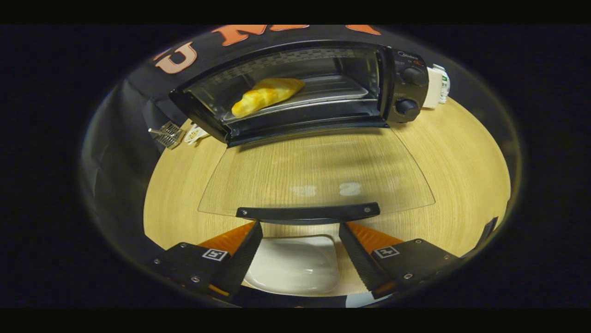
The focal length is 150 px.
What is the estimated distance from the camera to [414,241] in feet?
0.25

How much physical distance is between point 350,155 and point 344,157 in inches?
0.43

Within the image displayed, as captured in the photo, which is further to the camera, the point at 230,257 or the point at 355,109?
the point at 355,109

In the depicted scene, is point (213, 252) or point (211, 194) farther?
point (211, 194)

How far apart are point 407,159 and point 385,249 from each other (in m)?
0.19

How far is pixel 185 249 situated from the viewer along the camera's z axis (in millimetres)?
68

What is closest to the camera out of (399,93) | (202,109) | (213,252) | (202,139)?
(213,252)

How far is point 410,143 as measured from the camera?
20.9cm

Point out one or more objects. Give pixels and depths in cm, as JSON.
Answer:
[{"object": "golden croissant", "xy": [268, 95], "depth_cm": 20.3}, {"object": "black toaster oven", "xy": [401, 88], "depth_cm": 13.1}, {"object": "empty white dish", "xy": [295, 268], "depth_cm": 15.8}]

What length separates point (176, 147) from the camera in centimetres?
42.2

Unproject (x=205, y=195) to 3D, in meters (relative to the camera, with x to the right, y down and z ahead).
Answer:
(-0.191, 0.053, 0.263)

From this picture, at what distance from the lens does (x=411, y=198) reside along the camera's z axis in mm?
170

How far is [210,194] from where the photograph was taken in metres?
0.26

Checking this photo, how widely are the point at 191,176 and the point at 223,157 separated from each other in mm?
112

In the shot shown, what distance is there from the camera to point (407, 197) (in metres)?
0.17

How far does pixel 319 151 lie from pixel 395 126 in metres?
0.16

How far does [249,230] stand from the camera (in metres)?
0.13

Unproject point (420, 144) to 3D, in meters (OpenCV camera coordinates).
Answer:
(0.216, -0.057, 0.203)
